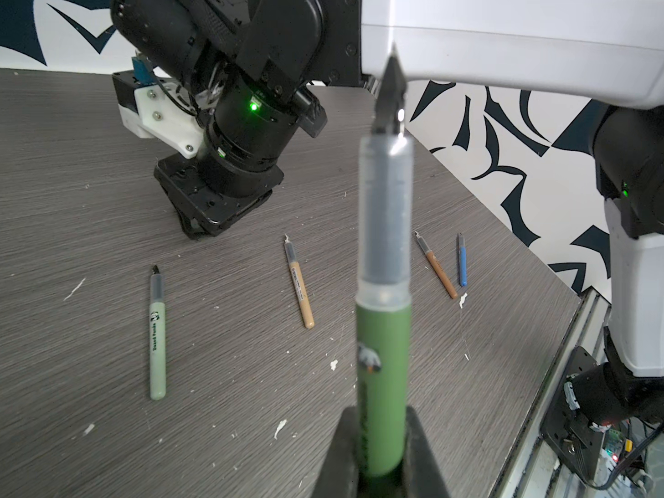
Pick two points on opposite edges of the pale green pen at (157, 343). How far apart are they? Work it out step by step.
True size ~ 11.8 cm
Edges: (157, 268), (157, 399)
Size in pixels = 399 - 268 = 131 px
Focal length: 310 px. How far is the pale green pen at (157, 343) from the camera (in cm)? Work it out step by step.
Distance = focal length * true size / size in pixels = 310 * 11.8 / 131 = 27.9 cm
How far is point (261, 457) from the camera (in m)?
0.253
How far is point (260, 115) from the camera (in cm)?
21.5
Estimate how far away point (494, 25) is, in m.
0.167
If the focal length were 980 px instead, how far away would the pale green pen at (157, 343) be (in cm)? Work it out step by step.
Distance = focal length * true size / size in pixels = 980 * 11.8 / 131 = 88.3 cm
